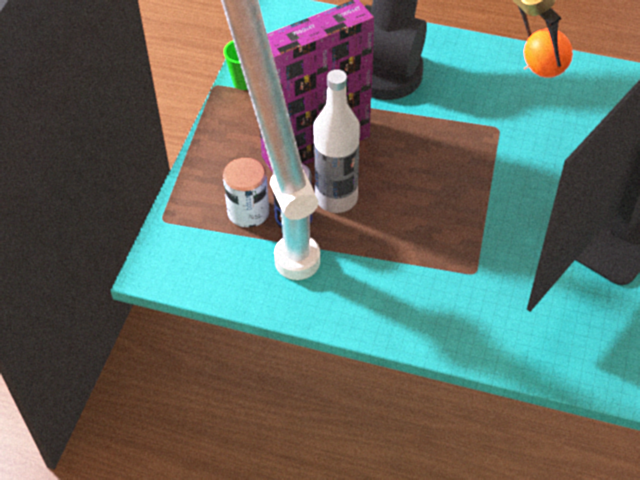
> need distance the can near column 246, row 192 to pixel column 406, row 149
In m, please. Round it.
0.4 m
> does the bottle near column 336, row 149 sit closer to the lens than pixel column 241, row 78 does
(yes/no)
yes
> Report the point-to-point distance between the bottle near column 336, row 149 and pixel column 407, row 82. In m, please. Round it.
0.3 m
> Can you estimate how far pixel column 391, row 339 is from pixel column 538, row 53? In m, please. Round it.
0.5 m
